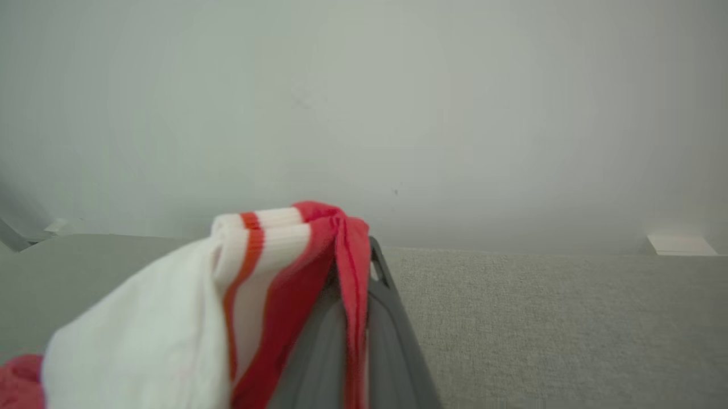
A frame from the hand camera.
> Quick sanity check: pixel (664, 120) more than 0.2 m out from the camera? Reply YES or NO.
YES
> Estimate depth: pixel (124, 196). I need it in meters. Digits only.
0.61
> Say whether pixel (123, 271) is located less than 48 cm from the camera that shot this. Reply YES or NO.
YES
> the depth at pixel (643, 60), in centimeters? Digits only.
24
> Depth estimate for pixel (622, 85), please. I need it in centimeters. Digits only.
26
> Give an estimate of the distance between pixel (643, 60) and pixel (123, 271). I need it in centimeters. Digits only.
61
